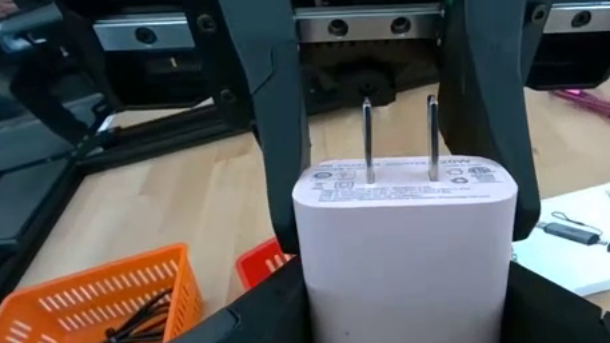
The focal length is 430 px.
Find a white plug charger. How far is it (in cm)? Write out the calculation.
Position in the image: (405, 218)
Opposite edges: (299, 241), (510, 241)
Span in the image = 510 - 299 = 211 px
Real span ~ 3.9 cm
Depth = focal length * real span / span in the image = 430 * 3.9 / 211 = 7.9 cm
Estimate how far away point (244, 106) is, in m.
0.139
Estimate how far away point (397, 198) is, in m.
0.078
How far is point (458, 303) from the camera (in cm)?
8.3
